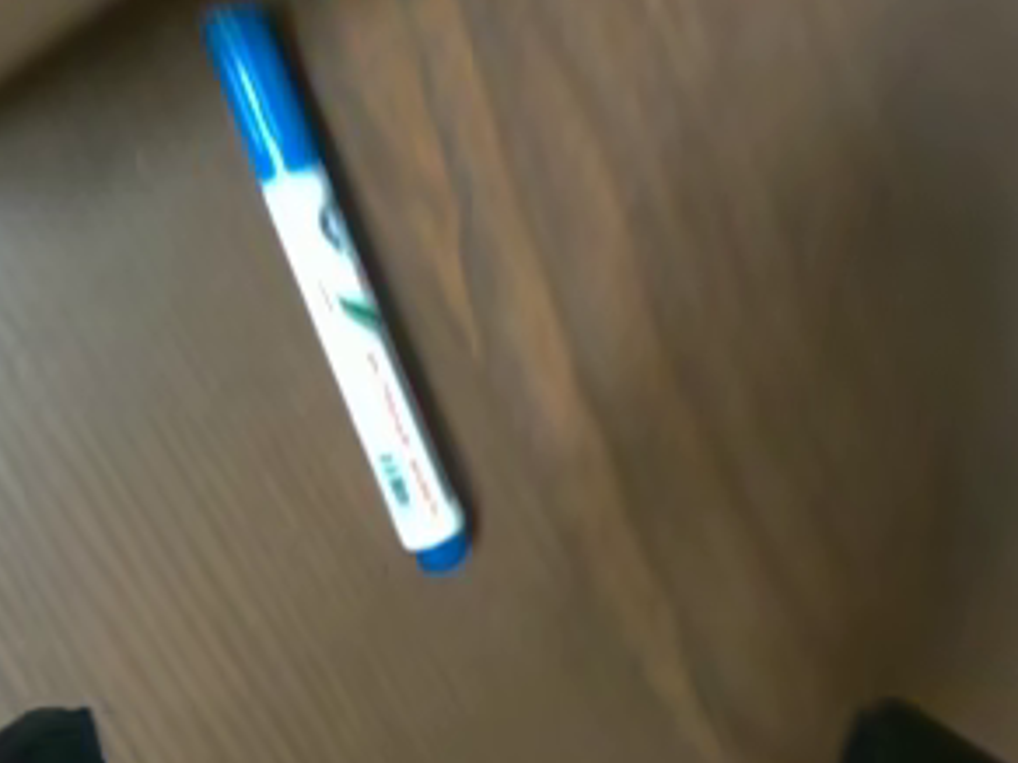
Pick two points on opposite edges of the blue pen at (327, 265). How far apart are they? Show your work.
True size ~ 14.0 cm
Edges: (226, 7), (446, 567)
Size in pixels = sqrt((446 - 226)**2 + (567 - 7)**2) = 602 px
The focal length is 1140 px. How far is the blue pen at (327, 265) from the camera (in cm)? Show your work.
Depth = focal length * true size / size in pixels = 1140 * 14.0 / 602 = 26.5 cm
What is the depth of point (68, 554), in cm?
26.6
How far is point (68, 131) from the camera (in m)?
0.25
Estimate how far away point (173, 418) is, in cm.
26.8
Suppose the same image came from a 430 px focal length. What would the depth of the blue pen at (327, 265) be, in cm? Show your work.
Depth = focal length * true size / size in pixels = 430 * 14.0 / 602 = 10.0 cm
